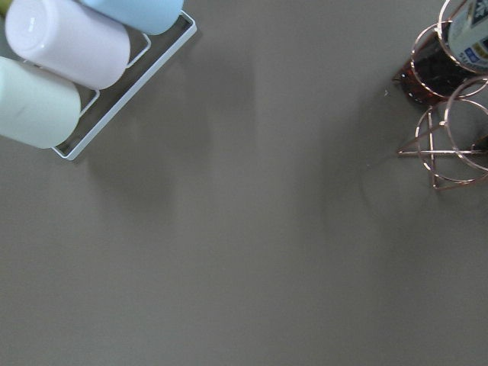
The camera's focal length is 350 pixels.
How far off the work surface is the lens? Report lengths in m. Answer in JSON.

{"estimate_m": 0.41}

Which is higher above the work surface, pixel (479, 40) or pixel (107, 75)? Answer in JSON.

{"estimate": "pixel (479, 40)"}

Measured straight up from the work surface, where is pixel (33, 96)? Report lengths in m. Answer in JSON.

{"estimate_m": 0.13}

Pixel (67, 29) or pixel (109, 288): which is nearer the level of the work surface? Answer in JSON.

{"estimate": "pixel (109, 288)"}

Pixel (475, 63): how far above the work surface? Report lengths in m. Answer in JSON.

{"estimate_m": 0.12}

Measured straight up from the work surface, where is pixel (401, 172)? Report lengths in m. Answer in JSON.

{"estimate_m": 0.00}

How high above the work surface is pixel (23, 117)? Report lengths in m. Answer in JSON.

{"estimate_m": 0.13}

